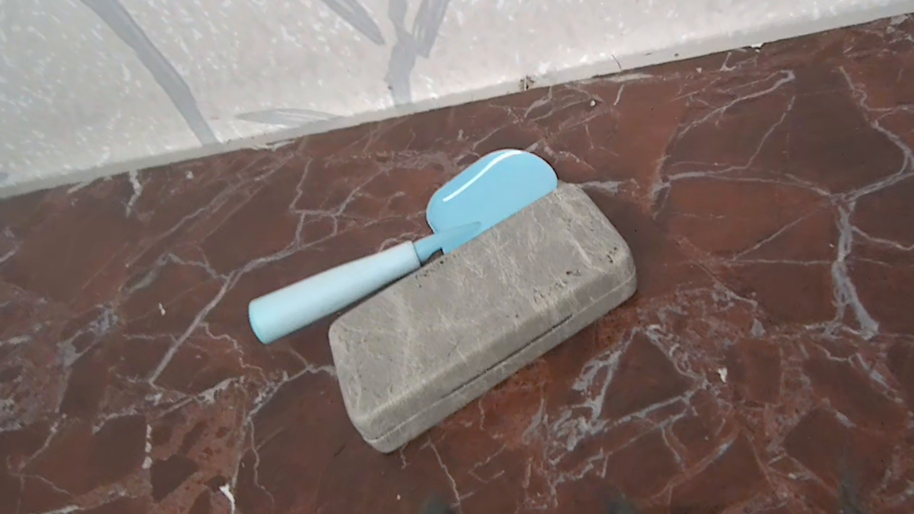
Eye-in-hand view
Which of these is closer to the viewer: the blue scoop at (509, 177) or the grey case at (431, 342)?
Closer: the grey case
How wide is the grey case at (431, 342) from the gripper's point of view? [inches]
2.8 inches wide.
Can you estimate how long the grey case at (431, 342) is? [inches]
It measures roughly 6.3 inches.
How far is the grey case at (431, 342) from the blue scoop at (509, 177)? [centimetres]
I get 12.4 centimetres.
